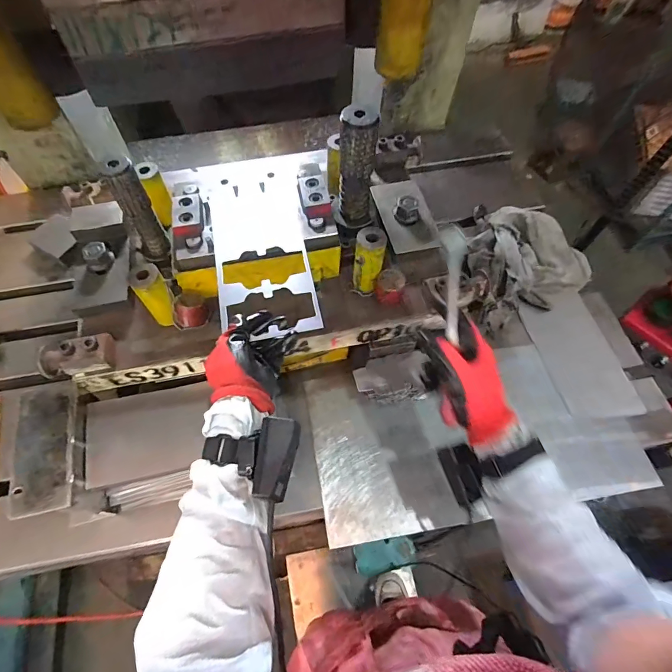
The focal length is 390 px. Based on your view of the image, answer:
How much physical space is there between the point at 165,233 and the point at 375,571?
1.083m

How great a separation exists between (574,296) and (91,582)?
1.768 meters

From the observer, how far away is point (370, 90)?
2.938 feet

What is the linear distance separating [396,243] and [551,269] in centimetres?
33.5

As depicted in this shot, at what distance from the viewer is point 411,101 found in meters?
0.944

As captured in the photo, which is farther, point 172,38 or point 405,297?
point 405,297

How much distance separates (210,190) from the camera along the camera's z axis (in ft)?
1.866

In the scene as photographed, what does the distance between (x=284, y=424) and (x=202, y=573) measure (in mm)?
129

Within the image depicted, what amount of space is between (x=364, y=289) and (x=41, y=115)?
41.3cm

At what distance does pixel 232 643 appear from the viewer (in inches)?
10.73

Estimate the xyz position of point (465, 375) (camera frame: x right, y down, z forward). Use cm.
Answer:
(13.2, 4.2, 40.5)

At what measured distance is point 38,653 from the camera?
1115mm

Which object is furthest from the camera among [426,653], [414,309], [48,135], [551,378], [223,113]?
[223,113]

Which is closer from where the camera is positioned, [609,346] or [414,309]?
[414,309]

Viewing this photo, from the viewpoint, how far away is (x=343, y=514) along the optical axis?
554 millimetres

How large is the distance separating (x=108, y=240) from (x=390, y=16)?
20.12 inches

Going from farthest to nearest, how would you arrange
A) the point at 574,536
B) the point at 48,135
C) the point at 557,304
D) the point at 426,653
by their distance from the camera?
the point at 48,135
the point at 557,304
the point at 426,653
the point at 574,536

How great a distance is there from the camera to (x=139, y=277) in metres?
0.484

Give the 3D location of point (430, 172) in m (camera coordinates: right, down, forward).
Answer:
(0.217, -0.379, 0.934)

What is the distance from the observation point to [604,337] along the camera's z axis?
29.00 inches

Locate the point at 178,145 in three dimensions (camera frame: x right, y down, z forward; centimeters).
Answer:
(-52.4, -62.2, 126.6)

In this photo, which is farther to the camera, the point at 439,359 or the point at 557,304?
the point at 557,304

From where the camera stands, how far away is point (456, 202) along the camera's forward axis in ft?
3.105
